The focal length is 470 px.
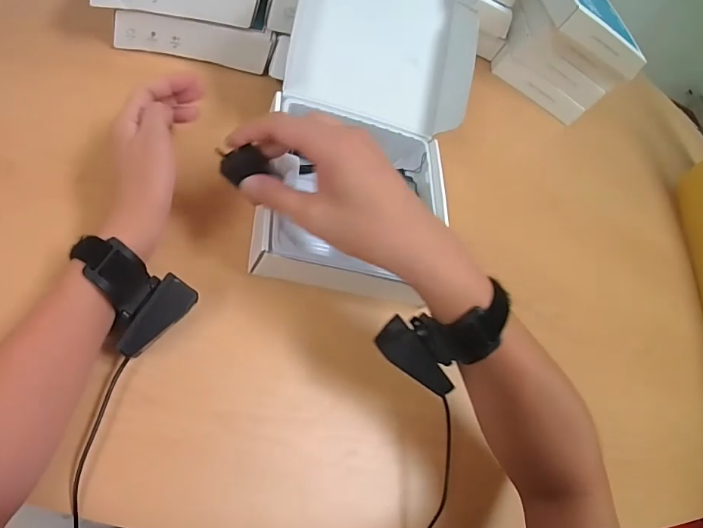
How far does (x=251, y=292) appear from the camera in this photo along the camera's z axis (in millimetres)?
388

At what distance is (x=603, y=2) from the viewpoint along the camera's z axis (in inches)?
23.52

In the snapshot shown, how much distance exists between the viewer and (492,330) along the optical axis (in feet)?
1.015

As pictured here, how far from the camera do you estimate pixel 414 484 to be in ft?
1.280

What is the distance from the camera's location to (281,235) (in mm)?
373

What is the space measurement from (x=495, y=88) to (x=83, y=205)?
0.623m

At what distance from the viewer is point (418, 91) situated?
47.0 cm

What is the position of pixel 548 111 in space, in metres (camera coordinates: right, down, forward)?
(0.354, -0.262, 0.731)

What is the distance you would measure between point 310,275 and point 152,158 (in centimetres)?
17.0

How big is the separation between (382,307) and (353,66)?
238 millimetres

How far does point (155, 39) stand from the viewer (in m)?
0.430

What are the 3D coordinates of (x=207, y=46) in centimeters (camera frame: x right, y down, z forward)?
(-14.3, -23.9, 45.0)

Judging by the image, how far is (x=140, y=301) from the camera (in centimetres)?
31.1

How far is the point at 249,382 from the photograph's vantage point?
36.1 centimetres

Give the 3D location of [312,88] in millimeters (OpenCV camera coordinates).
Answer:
(-32, -173, 436)

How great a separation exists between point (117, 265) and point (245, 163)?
0.394 ft
